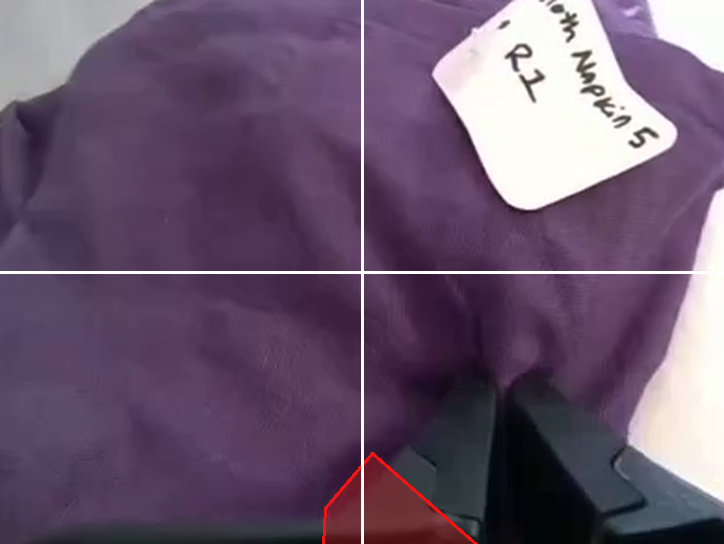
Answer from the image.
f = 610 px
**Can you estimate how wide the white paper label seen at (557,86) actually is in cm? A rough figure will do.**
3 centimetres

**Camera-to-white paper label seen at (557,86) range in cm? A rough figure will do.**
12 centimetres

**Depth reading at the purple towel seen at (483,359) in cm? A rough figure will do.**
11 centimetres

